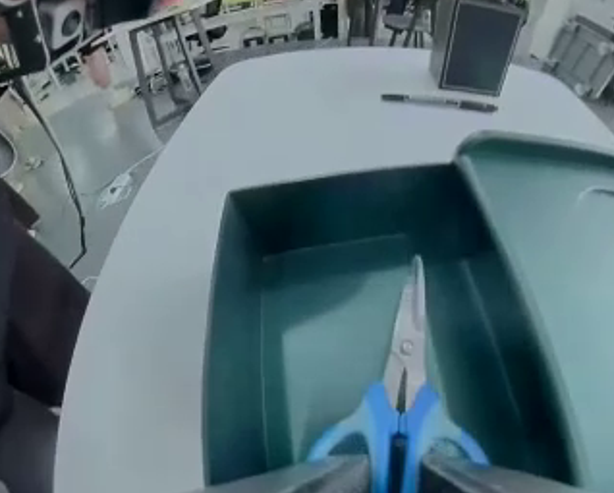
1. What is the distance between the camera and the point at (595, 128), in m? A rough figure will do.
roughly 0.30 metres
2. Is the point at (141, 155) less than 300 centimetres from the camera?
yep
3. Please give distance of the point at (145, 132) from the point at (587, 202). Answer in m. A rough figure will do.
roughly 2.10 metres
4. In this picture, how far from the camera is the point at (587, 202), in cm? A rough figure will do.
roughly 12 centimetres
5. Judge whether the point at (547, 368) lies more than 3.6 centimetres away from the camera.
yep
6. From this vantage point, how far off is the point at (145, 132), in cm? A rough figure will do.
roughly 176 centimetres
